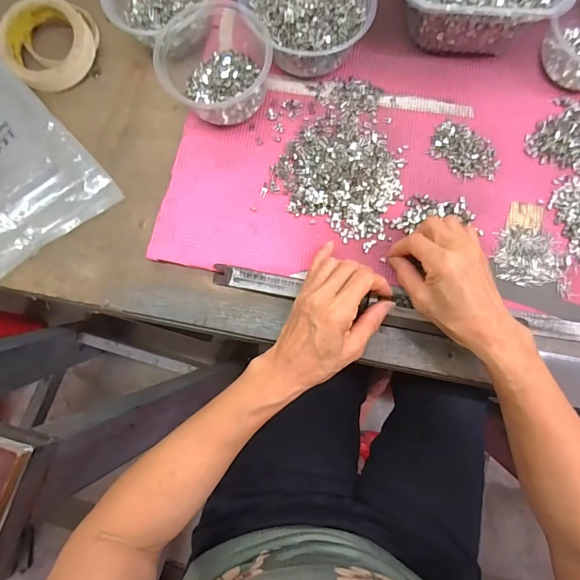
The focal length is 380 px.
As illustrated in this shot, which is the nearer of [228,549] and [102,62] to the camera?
[228,549]

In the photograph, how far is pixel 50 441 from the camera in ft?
1.512

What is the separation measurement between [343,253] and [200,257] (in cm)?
14.9

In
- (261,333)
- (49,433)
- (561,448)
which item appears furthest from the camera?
(49,433)

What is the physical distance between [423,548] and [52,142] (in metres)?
0.627

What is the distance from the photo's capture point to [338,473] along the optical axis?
531 mm

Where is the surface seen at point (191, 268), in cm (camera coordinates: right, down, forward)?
(-10.1, -2.2, 40.3)

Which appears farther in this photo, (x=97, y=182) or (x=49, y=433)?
(x=49, y=433)

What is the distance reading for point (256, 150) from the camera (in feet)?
1.381

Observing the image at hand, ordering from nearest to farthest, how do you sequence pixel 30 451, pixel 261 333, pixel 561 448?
1. pixel 561 448
2. pixel 261 333
3. pixel 30 451

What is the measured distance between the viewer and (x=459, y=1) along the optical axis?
0.360m

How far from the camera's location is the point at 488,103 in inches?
16.62

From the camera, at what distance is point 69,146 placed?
435 millimetres

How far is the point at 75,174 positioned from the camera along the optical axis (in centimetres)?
43.5

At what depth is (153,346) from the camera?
1.206 m

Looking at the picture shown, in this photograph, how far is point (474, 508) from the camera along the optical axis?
0.466m

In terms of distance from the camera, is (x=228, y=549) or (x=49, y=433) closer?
(x=228, y=549)

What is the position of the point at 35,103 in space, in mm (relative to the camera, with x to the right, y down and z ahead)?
(-275, -203, 439)

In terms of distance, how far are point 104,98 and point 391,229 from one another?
0.360 meters

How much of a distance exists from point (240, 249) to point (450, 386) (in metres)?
0.328

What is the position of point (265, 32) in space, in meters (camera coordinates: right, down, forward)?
(-0.022, -0.248, 0.373)

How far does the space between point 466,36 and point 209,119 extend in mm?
288

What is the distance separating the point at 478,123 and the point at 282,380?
1.171 feet
